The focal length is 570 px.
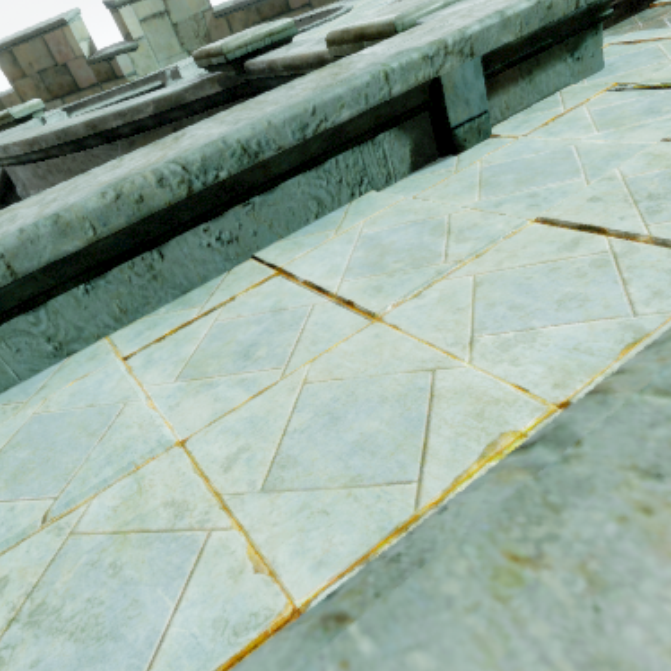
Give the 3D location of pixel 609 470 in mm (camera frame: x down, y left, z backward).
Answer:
(127, -256, -505)

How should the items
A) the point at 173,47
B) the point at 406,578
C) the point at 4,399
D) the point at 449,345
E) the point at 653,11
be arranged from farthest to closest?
1. the point at 173,47
2. the point at 653,11
3. the point at 4,399
4. the point at 449,345
5. the point at 406,578

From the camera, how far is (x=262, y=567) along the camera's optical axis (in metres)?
1.32

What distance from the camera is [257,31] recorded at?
6771 millimetres

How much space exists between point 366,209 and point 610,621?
2.88 m

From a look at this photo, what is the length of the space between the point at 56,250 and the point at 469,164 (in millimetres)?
2123

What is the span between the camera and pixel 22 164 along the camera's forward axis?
8640 millimetres

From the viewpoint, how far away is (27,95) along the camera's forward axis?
1514 centimetres

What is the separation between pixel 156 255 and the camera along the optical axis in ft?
9.50

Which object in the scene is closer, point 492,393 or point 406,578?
point 406,578

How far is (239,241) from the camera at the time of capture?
10.1 feet

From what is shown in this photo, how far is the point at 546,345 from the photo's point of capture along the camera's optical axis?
1.68 meters

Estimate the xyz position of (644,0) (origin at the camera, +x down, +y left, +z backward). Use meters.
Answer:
(-2.76, -2.62, -5.09)

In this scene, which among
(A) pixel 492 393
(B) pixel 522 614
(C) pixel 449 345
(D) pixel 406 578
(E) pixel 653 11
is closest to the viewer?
(B) pixel 522 614

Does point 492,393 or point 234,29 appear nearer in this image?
point 492,393

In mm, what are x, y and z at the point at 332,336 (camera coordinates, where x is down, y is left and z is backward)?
(16, 3, -2171)

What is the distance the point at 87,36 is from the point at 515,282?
601 inches

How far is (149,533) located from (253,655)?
1.19m

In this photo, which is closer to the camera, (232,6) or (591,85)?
(591,85)

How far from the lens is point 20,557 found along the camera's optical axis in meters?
1.66

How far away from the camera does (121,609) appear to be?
1358mm

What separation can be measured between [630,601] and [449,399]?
4.02ft

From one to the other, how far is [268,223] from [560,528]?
2.81m
